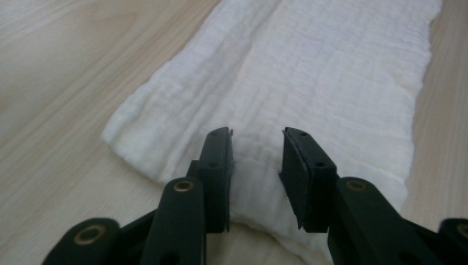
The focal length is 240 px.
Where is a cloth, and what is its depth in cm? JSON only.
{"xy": [332, 72], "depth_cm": 15.4}
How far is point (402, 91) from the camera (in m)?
0.16
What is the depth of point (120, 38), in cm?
13.4
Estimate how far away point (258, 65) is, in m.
0.14
